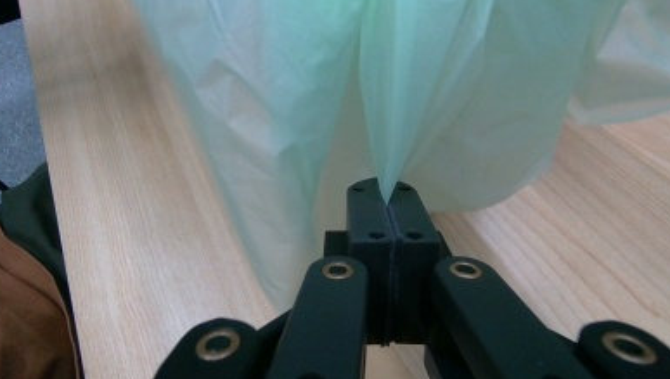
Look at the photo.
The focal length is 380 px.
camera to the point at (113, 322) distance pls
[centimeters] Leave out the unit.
19.4
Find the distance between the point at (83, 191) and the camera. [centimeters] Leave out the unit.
24.0
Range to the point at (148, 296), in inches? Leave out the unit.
7.9
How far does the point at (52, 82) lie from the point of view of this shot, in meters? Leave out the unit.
0.300
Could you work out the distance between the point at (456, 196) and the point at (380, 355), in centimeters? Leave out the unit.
8.4
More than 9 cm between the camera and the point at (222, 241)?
Yes
